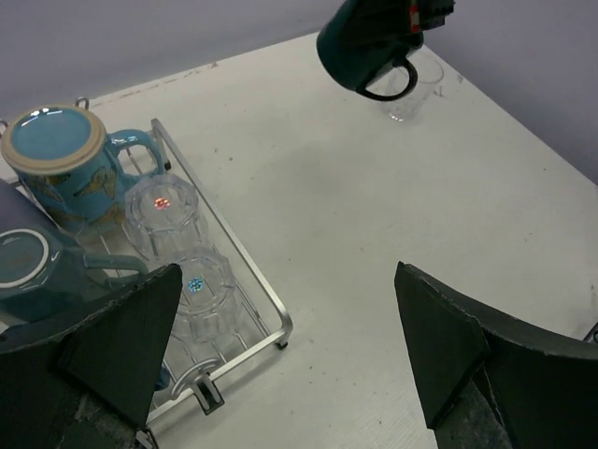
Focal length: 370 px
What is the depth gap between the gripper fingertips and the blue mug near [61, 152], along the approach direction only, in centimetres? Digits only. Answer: 17.6
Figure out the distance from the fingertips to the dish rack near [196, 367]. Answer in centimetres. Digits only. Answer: 17.6
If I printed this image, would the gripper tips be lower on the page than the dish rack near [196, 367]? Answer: no
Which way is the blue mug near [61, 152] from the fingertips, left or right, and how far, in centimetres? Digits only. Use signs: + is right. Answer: -20.1
